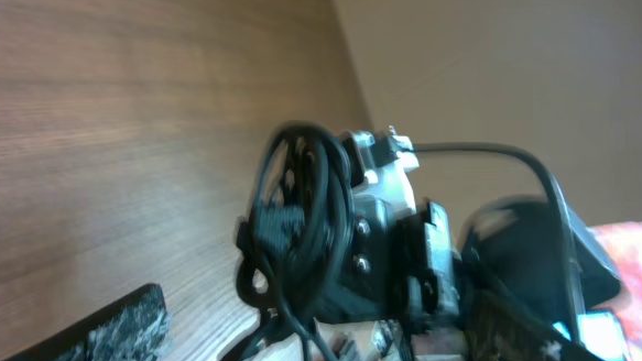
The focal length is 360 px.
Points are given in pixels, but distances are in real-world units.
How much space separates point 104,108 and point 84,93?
19 mm

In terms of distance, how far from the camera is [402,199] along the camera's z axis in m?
0.23

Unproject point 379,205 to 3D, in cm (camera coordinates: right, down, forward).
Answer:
(3.4, 1.4, 20.7)

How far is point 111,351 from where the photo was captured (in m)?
0.07

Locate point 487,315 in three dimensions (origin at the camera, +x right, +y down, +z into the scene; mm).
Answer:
(40, 33, 86)

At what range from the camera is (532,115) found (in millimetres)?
694

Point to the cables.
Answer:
(301,221)

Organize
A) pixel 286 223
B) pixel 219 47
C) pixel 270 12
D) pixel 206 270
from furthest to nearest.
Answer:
pixel 270 12 → pixel 219 47 → pixel 206 270 → pixel 286 223

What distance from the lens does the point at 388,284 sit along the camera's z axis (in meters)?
0.19

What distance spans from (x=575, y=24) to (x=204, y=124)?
2.198ft

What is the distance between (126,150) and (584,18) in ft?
2.49

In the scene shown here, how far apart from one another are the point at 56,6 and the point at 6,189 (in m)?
0.16

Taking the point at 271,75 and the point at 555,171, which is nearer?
the point at 271,75

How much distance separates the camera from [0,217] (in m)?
0.23

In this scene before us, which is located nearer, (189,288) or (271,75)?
(189,288)

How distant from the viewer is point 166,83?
14.63 inches

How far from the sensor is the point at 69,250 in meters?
0.26

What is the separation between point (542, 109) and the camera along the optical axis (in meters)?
0.69
